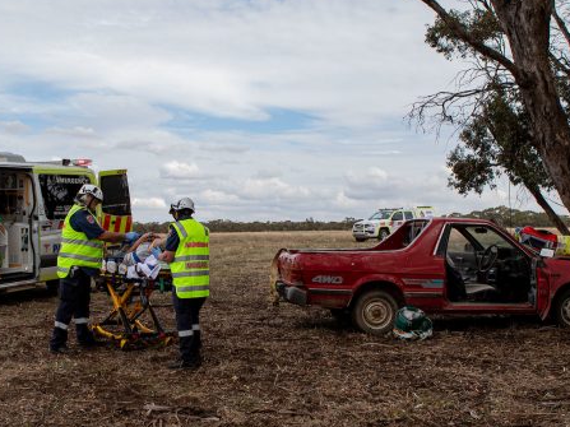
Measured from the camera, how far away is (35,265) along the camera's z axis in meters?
12.1

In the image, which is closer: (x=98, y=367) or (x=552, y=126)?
(x=98, y=367)

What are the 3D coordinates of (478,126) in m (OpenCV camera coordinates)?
(4.93, -2.23, 19.33)

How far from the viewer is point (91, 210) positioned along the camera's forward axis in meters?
8.15

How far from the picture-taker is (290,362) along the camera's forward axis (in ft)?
25.5

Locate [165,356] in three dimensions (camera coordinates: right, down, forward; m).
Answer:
(-1.33, 1.58, 7.99)

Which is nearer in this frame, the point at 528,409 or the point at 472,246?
the point at 528,409

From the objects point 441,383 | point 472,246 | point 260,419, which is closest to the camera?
point 260,419

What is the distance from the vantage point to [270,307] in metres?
12.0

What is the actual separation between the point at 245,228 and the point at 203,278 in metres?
57.4

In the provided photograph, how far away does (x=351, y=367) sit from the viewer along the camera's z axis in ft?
24.9

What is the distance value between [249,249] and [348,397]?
21.6m

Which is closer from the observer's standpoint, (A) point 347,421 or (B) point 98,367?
(A) point 347,421

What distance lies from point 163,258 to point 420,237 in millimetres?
3727

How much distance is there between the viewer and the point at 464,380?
7116 millimetres

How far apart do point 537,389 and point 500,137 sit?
1295cm

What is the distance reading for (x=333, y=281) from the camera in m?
9.26

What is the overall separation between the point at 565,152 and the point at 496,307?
2157mm

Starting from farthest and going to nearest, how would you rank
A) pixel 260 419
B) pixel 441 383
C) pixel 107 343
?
pixel 107 343 → pixel 441 383 → pixel 260 419

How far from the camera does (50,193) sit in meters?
12.4

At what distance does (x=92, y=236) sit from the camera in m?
7.87

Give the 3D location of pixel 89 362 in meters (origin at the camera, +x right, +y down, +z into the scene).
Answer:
(-2.07, 1.58, 7.60)

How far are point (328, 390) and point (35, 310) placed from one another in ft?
21.4
